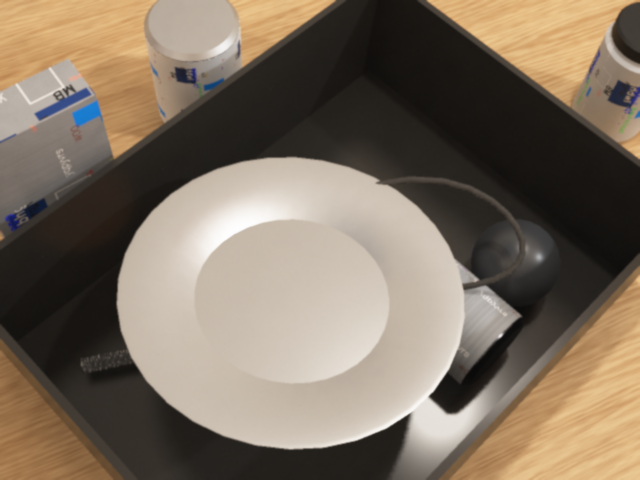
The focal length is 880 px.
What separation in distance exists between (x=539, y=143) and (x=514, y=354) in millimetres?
164

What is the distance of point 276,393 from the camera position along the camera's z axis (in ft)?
1.778

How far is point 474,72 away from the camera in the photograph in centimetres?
68.9

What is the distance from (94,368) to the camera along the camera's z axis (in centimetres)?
63.8

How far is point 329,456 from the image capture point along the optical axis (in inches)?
24.75

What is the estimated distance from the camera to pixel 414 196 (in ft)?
2.418

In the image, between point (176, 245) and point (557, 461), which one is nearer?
point (176, 245)

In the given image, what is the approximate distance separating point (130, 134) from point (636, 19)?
42.4 cm

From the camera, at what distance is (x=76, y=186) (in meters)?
0.591

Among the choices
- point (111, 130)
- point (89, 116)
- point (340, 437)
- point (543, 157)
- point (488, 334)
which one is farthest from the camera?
point (111, 130)

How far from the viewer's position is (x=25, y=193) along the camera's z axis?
588 mm

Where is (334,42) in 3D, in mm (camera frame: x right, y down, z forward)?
(12, -160, 715)

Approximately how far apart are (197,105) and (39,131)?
12.1cm

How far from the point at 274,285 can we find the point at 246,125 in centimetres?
16.2

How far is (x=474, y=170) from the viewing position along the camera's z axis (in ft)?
2.468

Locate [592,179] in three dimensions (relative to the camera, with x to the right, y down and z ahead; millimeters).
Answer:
(206, -46, 665)

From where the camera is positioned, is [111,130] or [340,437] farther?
[111,130]
